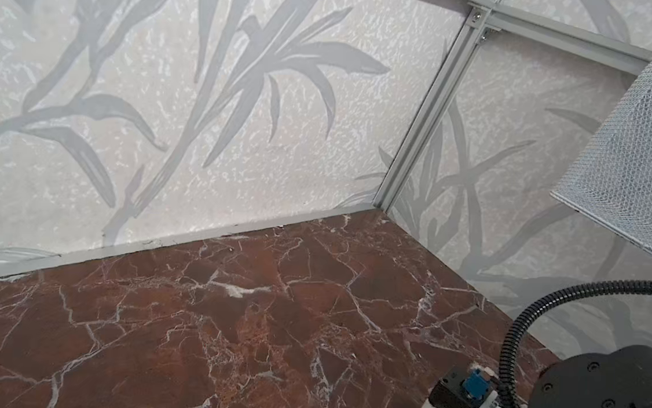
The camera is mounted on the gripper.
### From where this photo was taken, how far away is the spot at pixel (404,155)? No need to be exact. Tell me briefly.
The spot at pixel (404,155) sits 0.87 meters from the camera.

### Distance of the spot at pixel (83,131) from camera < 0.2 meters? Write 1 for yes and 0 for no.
0

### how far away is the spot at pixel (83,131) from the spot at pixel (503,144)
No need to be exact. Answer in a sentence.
The spot at pixel (503,144) and the spot at pixel (83,131) sit about 0.69 meters from each other.

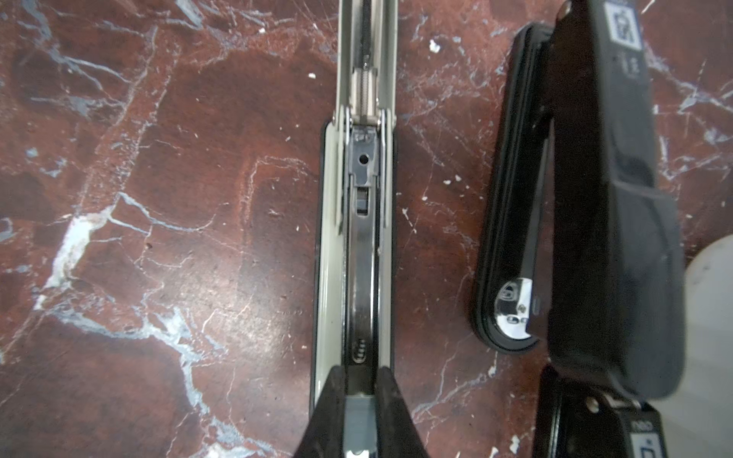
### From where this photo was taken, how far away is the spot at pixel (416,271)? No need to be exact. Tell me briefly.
The spot at pixel (416,271) sits 0.13 meters from the camera.

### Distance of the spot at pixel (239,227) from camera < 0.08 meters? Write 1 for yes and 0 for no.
0

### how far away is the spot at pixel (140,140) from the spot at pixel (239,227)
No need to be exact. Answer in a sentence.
The spot at pixel (239,227) and the spot at pixel (140,140) sit about 0.06 meters from each other.

